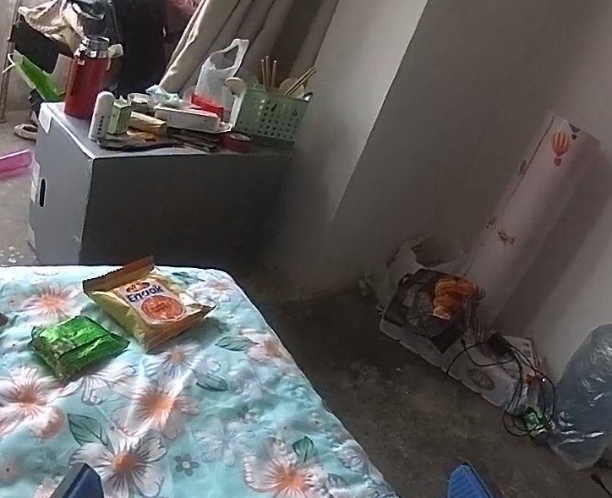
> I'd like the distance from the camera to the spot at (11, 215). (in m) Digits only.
1.4
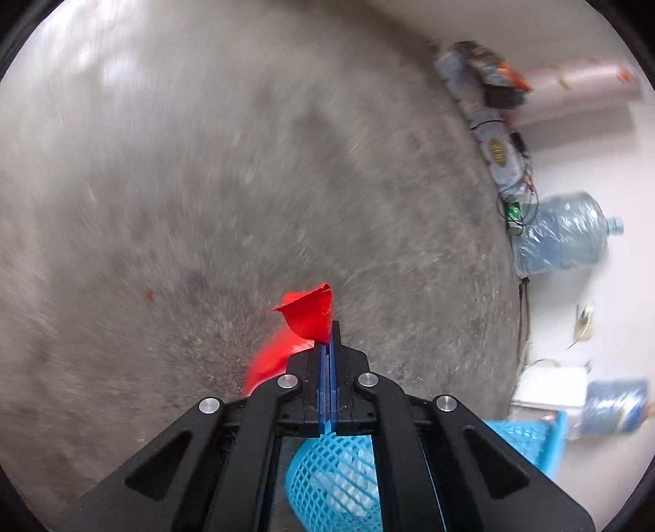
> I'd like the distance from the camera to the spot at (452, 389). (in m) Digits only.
0.4
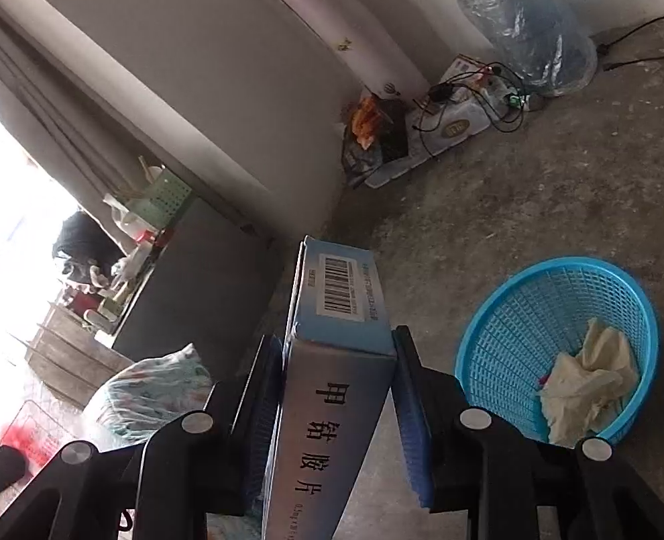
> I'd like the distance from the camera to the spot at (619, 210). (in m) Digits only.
0.7
